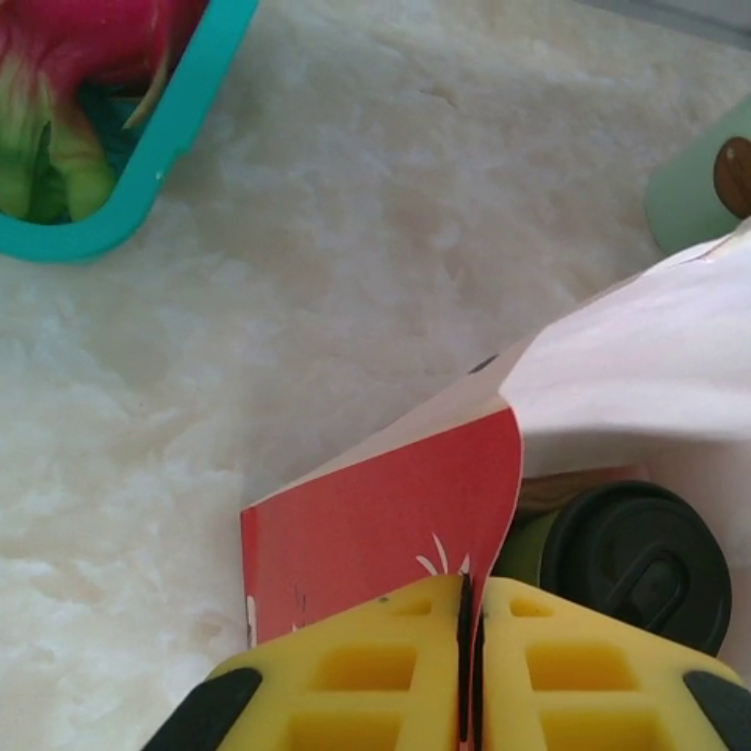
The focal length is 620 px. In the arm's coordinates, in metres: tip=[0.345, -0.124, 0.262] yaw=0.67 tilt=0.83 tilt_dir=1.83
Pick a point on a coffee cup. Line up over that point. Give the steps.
Coffee cup: at (636, 556)
Spot straight below the gripper: (276, 573)
Offset right in the picture ≈ 0.123 m
Offset up in the picture ≈ 0.010 m
Picture right, in the arm's axes = (cos(yaw), sin(yaw)) = (cos(0.67), sin(0.67)) = (0.784, 0.621)
Picture up, in the arm's axes = (-sin(yaw), cos(yaw)) = (-0.621, 0.784)
Move = offset right × picture right + offset up × picture up = 0.123 × (0.784, 0.621) + 0.010 × (-0.621, 0.784) = (0.090, 0.084) m
Goal = tip + move = (0.345, -0.124) + (0.090, 0.084) = (0.435, -0.040) m
Distance to move = √(0.090² + 0.084²) = 0.123 m
Already lined up (within 0.02 m)? 0.123 ≥ 0.02, so no
